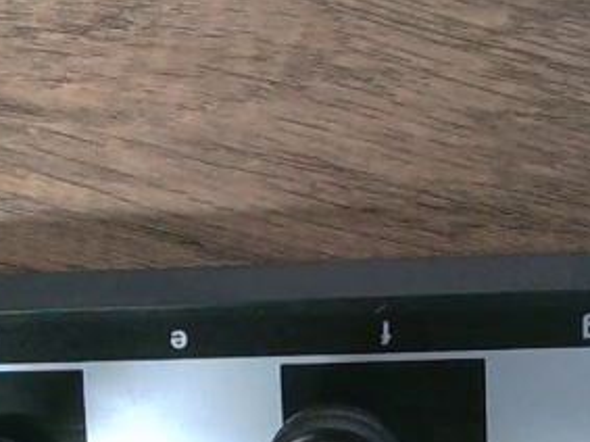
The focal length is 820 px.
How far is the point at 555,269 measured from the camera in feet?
0.406

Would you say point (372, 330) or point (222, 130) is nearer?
point (372, 330)

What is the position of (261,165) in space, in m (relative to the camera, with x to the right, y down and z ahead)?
(-0.006, -0.009, 0.144)

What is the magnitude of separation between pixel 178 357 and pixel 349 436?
1.18 inches

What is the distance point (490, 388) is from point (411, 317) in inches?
0.64

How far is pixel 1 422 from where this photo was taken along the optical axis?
0.423ft

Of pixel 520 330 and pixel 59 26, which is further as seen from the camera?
pixel 59 26

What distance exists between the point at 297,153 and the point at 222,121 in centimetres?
1.4

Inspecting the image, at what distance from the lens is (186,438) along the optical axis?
127 millimetres

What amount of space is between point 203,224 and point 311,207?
0.76 inches

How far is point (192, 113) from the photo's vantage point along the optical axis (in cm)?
14.5

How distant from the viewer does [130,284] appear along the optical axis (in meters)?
0.129

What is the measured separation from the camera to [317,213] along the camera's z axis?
14.3 cm

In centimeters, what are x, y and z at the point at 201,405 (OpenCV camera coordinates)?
(-1.5, 2.9, 12.7)

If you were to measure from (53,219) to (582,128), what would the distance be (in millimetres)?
94

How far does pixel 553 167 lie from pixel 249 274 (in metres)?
0.056

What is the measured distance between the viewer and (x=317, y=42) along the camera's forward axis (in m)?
0.144

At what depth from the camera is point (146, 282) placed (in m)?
0.129

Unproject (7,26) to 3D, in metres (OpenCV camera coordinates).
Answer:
(-0.051, -0.035, 0.148)

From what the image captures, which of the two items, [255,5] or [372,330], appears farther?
[255,5]

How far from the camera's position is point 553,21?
141 mm
